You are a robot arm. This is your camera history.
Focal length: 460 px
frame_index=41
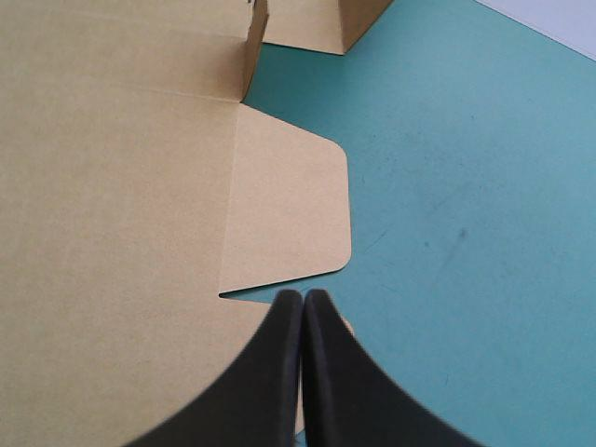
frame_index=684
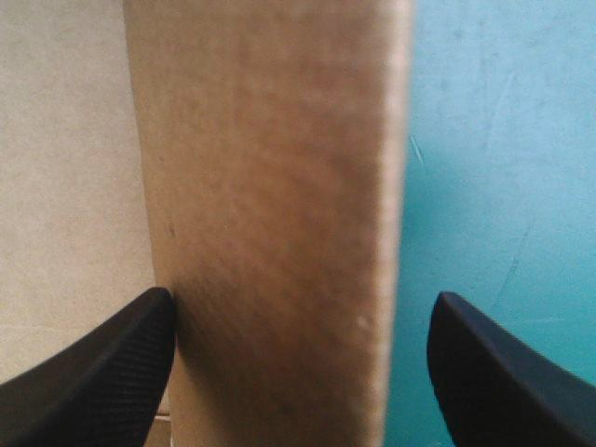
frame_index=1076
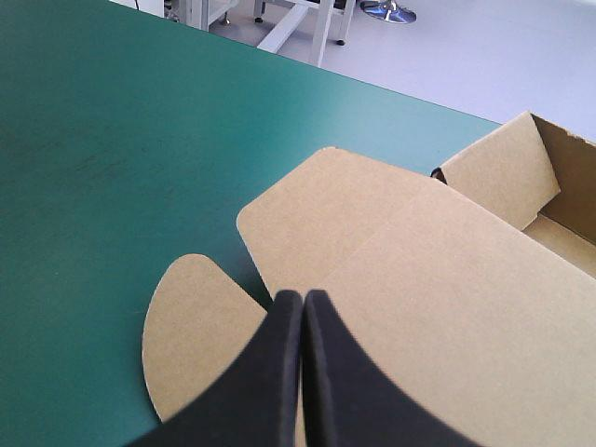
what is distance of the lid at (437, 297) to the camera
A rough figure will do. 13 in.
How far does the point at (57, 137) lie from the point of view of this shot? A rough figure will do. 20 in.
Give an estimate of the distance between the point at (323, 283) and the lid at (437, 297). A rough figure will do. 3 in.
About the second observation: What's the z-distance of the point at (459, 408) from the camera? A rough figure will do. 4 in.
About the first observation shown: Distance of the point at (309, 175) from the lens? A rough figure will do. 16 in.
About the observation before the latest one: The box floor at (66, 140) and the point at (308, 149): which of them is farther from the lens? The box floor at (66, 140).
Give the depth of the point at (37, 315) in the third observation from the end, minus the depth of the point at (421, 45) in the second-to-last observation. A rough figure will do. 6 in.
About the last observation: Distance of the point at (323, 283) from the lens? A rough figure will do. 14 in.
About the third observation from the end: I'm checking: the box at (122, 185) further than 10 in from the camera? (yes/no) Yes.
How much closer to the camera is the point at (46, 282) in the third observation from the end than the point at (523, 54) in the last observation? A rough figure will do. 87 in.
